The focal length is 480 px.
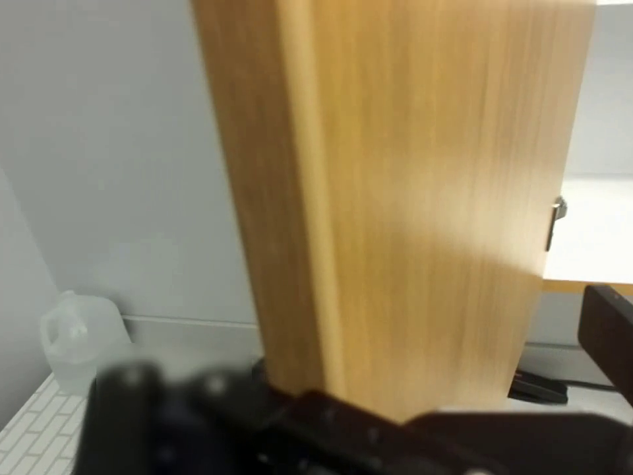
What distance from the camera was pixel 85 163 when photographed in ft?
3.499

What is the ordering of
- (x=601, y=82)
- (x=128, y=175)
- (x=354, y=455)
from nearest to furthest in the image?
(x=354, y=455) < (x=601, y=82) < (x=128, y=175)

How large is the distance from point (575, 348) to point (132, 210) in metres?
1.005

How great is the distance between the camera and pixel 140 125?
97.8 cm

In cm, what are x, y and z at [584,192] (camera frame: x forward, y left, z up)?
(76.3, -44.0, 7.4)

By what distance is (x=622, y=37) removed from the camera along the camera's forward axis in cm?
70.8

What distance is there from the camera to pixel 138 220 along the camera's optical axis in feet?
3.649

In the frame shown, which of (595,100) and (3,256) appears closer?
(595,100)

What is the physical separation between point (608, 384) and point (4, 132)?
55.44 inches

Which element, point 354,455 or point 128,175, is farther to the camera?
point 128,175

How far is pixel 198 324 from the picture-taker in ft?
4.024

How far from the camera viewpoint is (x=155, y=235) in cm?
112.3

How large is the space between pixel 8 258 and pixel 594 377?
1.360m

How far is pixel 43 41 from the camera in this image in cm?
94.1

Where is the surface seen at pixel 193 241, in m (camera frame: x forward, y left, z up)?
(1.101, 0.271, -0.008)

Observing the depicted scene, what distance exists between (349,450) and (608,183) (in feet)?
2.842

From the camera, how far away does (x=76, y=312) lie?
1.150 meters
